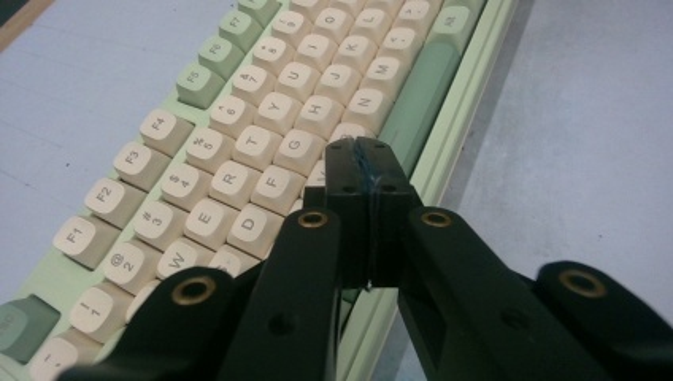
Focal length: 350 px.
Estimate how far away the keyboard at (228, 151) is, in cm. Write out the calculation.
Real size ~ 22.3 cm
Edge pixels: (55, 232), (509, 22)
Apparent size = sqrt((509 - 55)**2 + (232 - 22)**2) = 500 px
Distance from the camera = focal length * real size / apparent size = 350 * 22.3 / 500 = 15.6 cm
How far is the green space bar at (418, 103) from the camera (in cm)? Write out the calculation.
Real size ~ 1.7 cm
Edge pixels: (399, 95), (436, 112)
Apparent size = sqrt((436 - 399)**2 + (112 - 95)**2) = 41 px
Distance from the camera = focal length * real size / apparent size = 350 * 1.7 / 41 = 14.5 cm
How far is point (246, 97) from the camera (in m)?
0.158
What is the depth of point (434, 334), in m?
0.072
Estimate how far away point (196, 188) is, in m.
0.141
